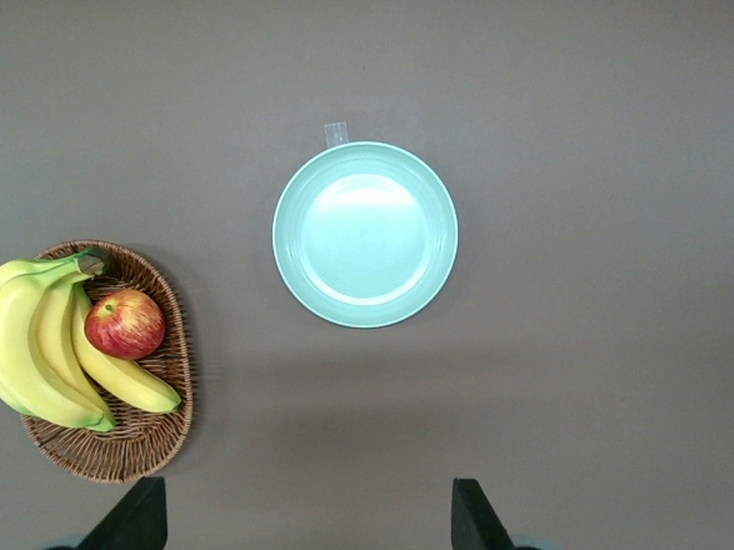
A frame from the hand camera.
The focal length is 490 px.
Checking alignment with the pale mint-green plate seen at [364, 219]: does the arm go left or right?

Right, no doubt.

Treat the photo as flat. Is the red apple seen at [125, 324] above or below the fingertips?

The red apple seen at [125, 324] appears above the fingertips in the photo.

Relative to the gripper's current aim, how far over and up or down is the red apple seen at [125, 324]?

Move 21.2cm to the left and 1.4cm up to align with the red apple seen at [125, 324].

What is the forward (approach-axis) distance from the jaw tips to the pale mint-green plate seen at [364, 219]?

That'd be 38.4cm.

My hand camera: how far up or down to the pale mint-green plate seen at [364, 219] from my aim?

The pale mint-green plate seen at [364, 219] is 12.4cm up.

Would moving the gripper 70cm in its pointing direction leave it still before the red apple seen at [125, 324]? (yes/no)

no

